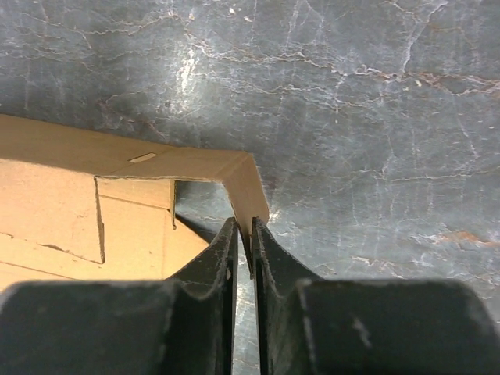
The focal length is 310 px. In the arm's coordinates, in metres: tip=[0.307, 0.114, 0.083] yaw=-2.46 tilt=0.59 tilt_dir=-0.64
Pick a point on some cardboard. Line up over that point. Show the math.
Cardboard: at (87, 197)
Going straight down, the gripper lands at: (254, 200)
Offset right in the picture ~ -0.071 m
Offset up in the picture ~ 0.017 m
Picture right, in the arm's axes = (cos(yaw), sin(yaw)) = (cos(-2.46), sin(-2.46)) = (-0.777, -0.630)
Picture up, in the arm's axes = (-sin(yaw), cos(yaw)) = (0.630, -0.777)
Move = offset right * picture right + offset up * picture up = -0.071 * (-0.777, -0.630) + 0.017 * (0.630, -0.777) = (0.066, 0.032) m
Target = tip + move = (0.307, 0.114) + (0.066, 0.032) = (0.373, 0.146) m
Distance to move = sqrt(0.066**2 + 0.032**2) = 0.073 m
Lined up already (within 0.02 m)? 0.073 >= 0.02, so no
